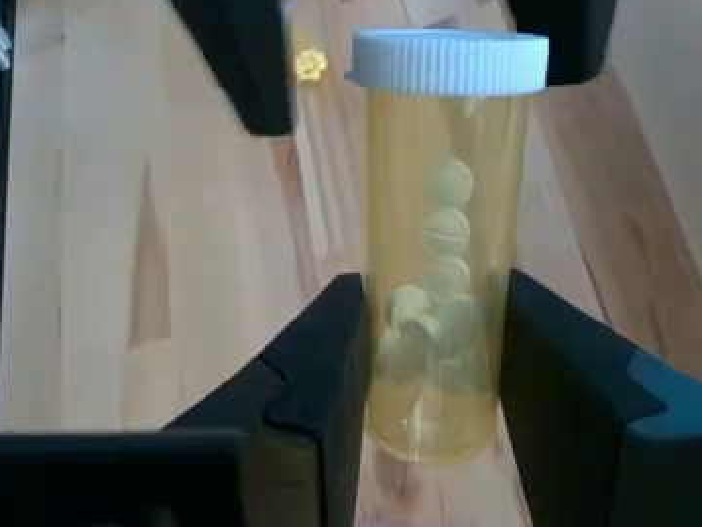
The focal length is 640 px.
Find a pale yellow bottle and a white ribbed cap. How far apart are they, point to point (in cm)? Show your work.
Pale yellow bottle: pixel (449, 81), depth: about 7.8 cm
White ribbed cap: pixel (413, 61), depth: about 7.9 cm
Difference across the image: about 0.5 cm
Depth difference = 7.9 - 7.8 = 0.1 cm
Distance = sqrt(difference across the image^2 + depth difference^2) = sqrt(0.5^2 + 0.1^2) = 0.5 cm
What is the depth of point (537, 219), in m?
0.30
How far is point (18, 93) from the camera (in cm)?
47.6
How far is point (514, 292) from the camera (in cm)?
9.5
